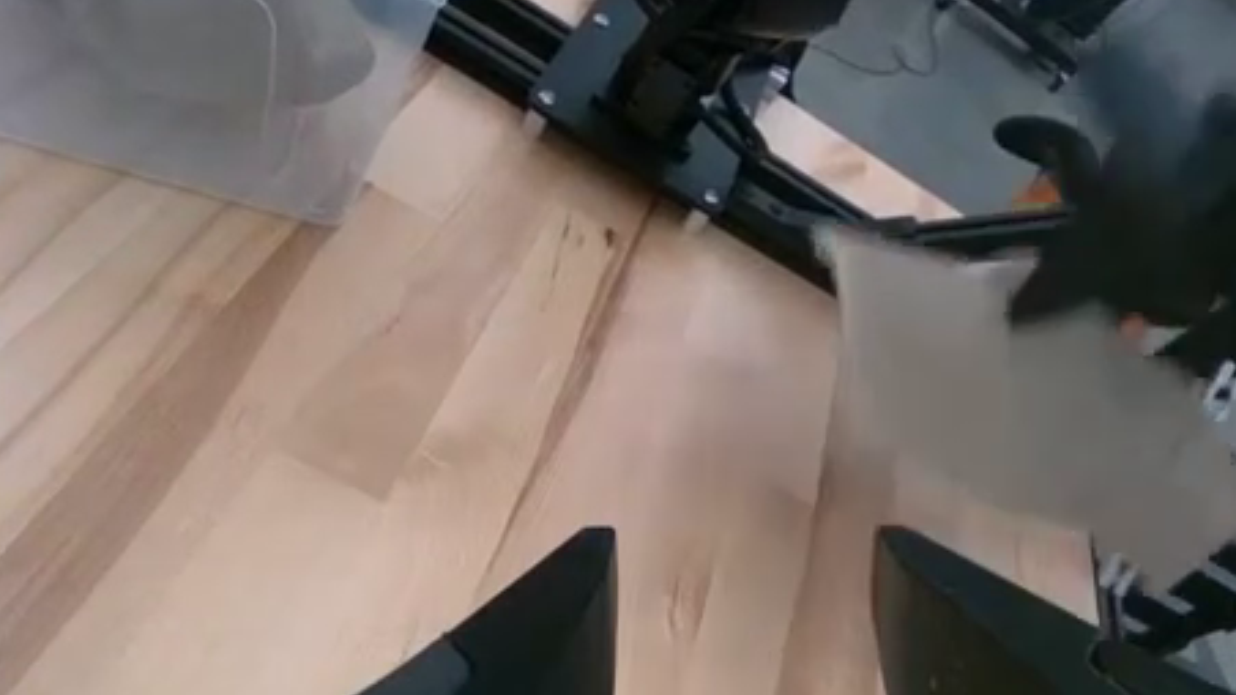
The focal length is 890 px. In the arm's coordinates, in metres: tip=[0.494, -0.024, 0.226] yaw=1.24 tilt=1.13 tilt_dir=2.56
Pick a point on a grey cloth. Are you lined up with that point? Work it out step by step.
Grey cloth: pixel (214, 15)
Where the gripper would land if lowered vertically: below the image
Offset right in the image ≈ -0.130 m
Offset up in the image ≈ 0.248 m
Image right, in the arm's axes = (cos(yaw), sin(yaw)) = (cos(1.24), sin(1.24)) = (0.325, 0.946)
Image up, in the arm's axes = (-sin(yaw), cos(yaw)) = (-0.946, 0.325)
Move = offset right × image right + offset up × image up = -0.130 × (0.325, 0.946) + 0.248 × (-0.946, 0.325) = (-0.277, -0.042) m
Target = tip + move = (0.494, -0.024) + (-0.277, -0.042) = (0.217, -0.066) m
Length of the move = √((-0.277)² + (-0.042)²) = 0.280 m
Lined up (within 0.02 m)? 0.280 ≥ 0.02, so no
